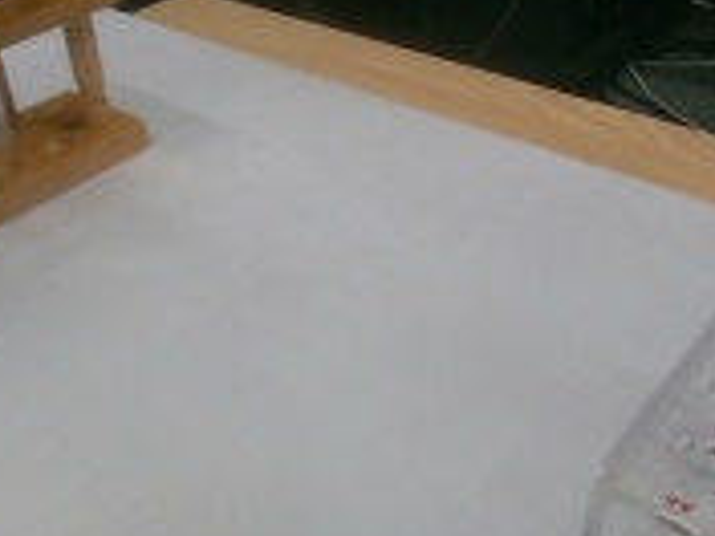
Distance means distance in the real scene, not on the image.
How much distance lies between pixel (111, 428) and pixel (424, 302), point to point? Approx. 0.128 meters.
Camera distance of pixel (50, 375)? Approx. 0.316 meters.
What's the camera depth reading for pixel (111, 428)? Approx. 0.294 meters.
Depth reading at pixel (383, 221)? Approx. 0.392 meters.
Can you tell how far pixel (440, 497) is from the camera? Approx. 0.270 meters.
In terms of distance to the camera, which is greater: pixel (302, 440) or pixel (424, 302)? Pixel (424, 302).
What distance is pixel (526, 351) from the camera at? Approx. 0.322 meters.
